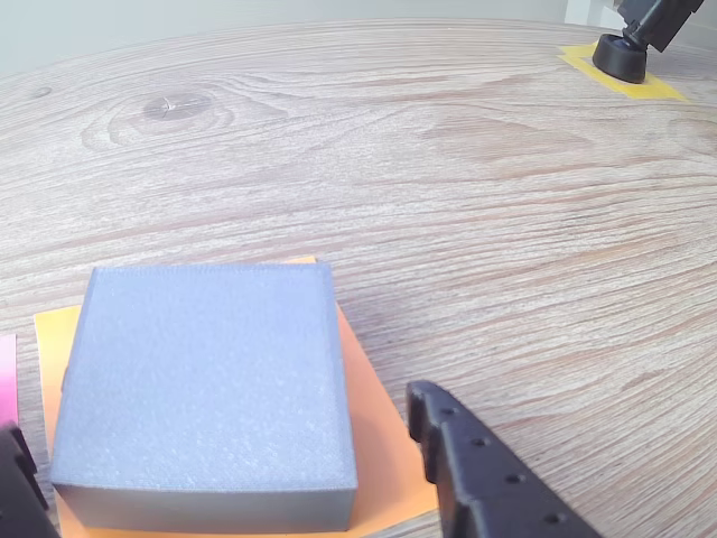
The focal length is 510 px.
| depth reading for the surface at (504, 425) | 0.17 meters |
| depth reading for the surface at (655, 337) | 0.20 meters |
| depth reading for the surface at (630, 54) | 0.42 meters |
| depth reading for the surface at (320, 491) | 0.11 meters |
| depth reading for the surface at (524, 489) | 0.08 meters |
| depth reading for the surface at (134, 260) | 0.23 meters |
